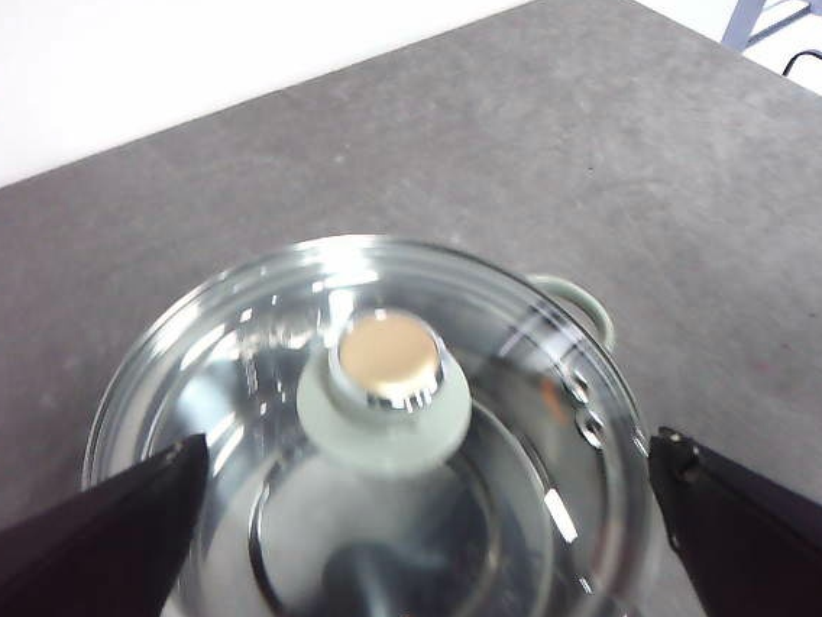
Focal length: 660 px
How far forward must the end effector still travel before its fingertips come level with the knob at (385, 384), in meters? Number only. Answer: 0.106
how much further forward from the fingertips to the lid at (379, 451)
Give it in meters. Number only. Answer: 0.105
does the tool need to go right to center on the knob at (385, 384) Answer: no
So is the lid at (379, 451) left of the fingers, or right of them? Answer: left
